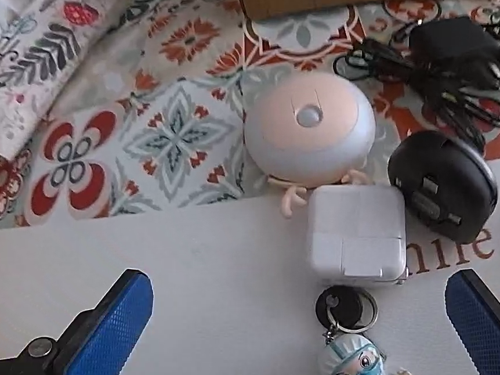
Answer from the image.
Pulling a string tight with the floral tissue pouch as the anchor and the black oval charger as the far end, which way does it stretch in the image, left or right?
right
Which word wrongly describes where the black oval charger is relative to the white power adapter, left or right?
left
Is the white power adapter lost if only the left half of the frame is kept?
yes
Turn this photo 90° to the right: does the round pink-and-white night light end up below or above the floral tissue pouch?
below
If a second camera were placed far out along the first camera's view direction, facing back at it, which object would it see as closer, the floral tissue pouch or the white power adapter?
the floral tissue pouch
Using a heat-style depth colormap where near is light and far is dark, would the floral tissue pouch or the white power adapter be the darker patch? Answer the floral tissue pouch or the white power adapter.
the floral tissue pouch
